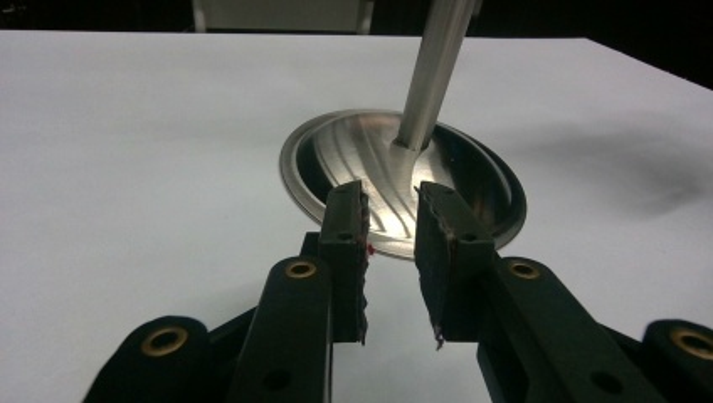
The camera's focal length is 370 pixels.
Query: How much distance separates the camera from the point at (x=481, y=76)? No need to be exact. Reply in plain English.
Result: The point at (x=481, y=76) is at a depth of 38cm.
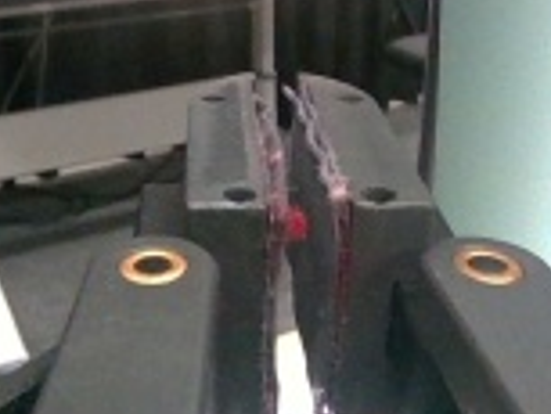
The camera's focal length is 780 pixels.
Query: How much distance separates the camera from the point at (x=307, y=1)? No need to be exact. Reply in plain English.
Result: The point at (x=307, y=1) is at a depth of 210cm.
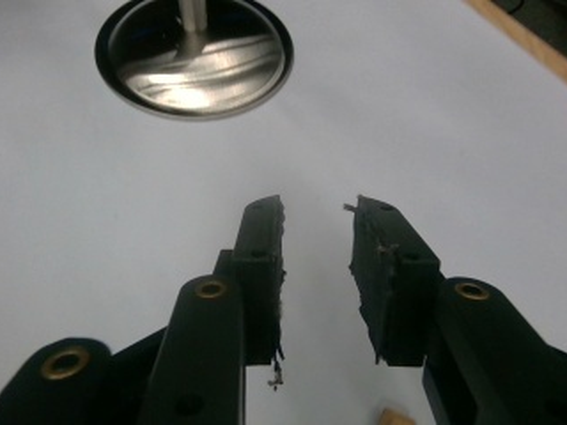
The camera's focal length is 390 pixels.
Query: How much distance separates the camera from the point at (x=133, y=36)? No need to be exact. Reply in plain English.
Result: The point at (x=133, y=36) is at a depth of 29cm.
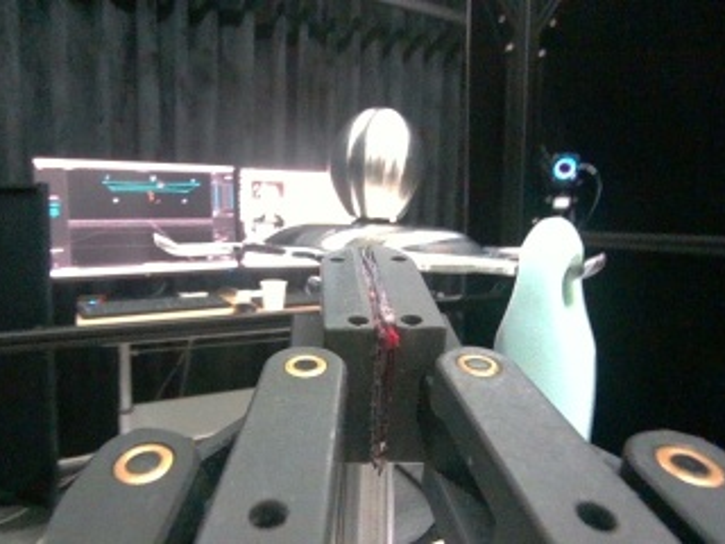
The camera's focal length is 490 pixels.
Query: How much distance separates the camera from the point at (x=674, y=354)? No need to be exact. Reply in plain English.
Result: The point at (x=674, y=354) is at a depth of 128cm.
